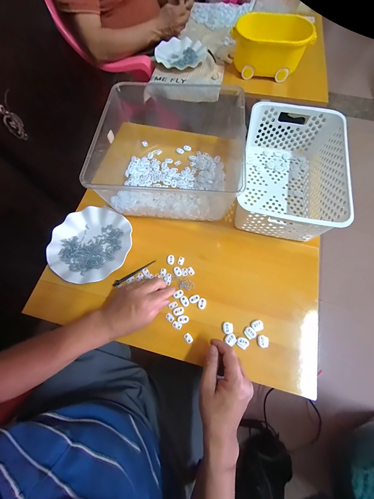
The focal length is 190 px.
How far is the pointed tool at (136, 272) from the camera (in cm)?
43.4
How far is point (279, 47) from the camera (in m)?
0.57
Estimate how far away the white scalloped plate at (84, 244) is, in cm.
44.8
